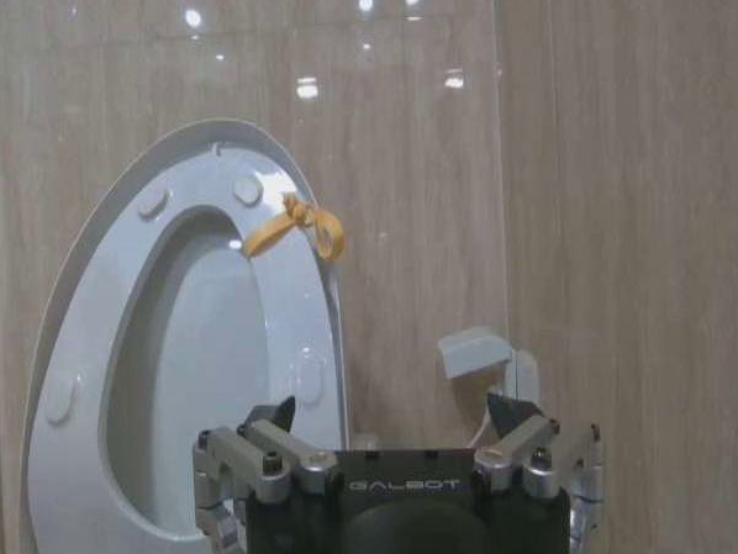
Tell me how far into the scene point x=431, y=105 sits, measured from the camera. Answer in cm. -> 80.7 centimeters
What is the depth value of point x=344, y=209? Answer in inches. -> 31.5 inches
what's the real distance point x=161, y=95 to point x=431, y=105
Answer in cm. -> 55.7 centimeters
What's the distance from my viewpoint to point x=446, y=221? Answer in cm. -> 78.6 centimeters
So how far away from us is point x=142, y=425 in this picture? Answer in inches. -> 19.7 inches
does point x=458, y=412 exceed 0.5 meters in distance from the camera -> Yes
